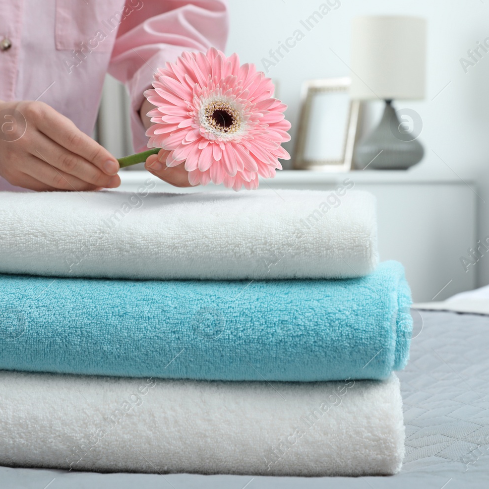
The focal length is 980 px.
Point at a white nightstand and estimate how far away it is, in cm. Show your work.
Location: (403, 221)
Opposite edges: (124, 171), (473, 244)
Apparent span = sqrt((473 - 124)^2 + (244 - 171)^2) = 357 px
Real span ≈ 77.1 cm
Depth = focal length * real span / apparent span = 980 * 77.1 / 357 = 211.6 cm
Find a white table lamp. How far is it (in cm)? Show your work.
Location: (388, 82)
Opposite edges: (388, 15), (389, 167)
Apparent span = sqrt((389 - 388)^2 + (167 - 15)^2) = 152 px
Real span ≈ 33.2 cm
Depth = focal length * real span / apparent span = 980 * 33.2 / 152 = 214.1 cm
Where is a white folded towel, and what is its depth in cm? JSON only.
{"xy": [164, 235], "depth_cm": 85.1}
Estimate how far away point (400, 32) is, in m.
2.091
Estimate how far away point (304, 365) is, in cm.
83.2
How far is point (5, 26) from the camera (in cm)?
104.9
